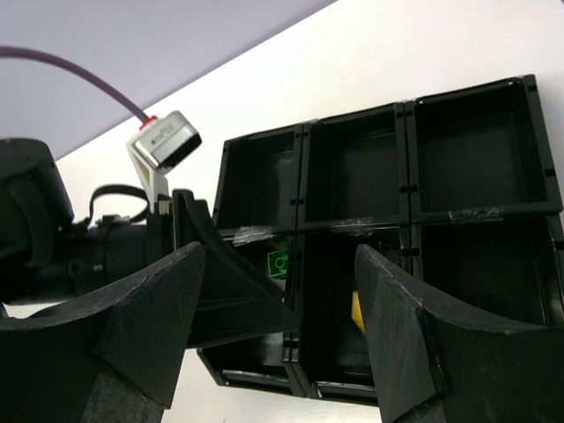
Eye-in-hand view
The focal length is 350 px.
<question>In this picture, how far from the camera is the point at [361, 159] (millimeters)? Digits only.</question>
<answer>470</answer>
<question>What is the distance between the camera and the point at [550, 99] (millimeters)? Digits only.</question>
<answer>386</answer>
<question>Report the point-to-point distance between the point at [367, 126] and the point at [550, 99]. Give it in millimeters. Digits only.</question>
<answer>206</answer>
